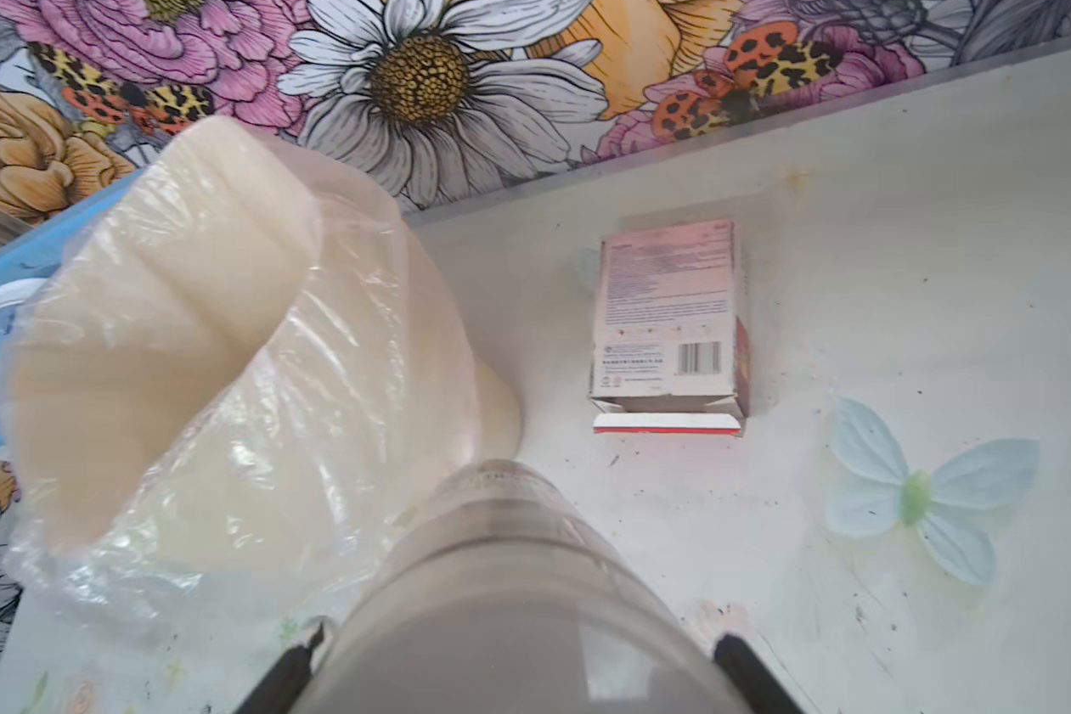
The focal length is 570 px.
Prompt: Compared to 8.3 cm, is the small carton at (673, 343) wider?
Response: yes

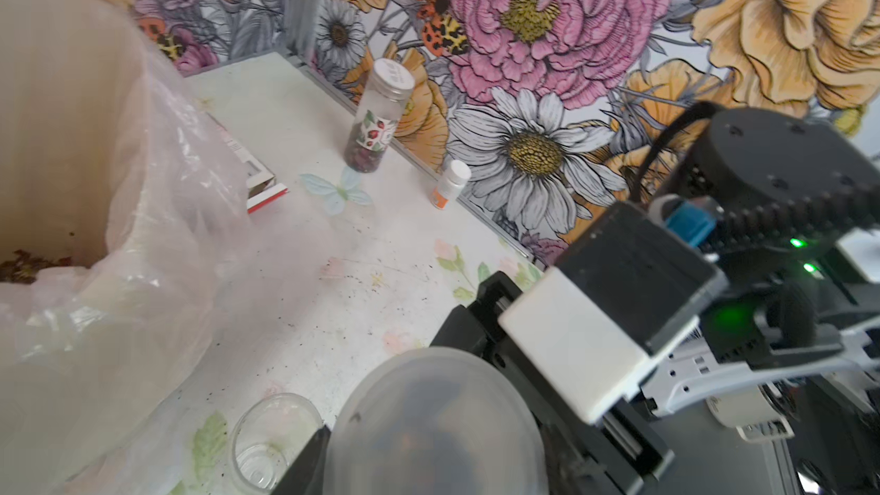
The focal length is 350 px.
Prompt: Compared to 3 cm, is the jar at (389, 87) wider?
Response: yes

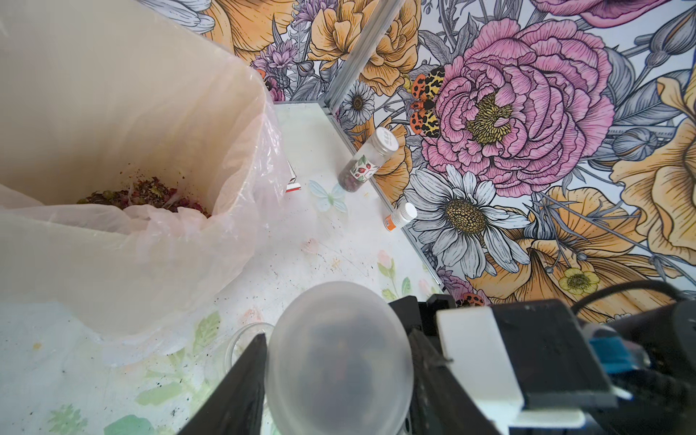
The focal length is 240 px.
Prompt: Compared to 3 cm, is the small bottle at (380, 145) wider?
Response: yes

